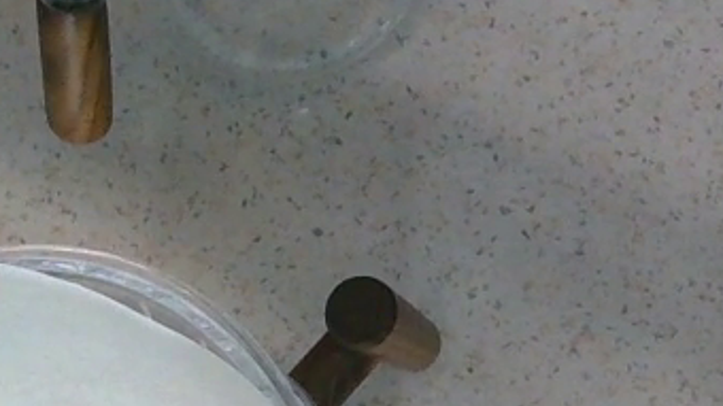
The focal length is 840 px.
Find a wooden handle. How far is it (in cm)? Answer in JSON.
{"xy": [75, 26], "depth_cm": 25.1}
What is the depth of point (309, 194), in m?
0.319
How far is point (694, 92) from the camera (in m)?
0.324
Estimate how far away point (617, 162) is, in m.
0.318
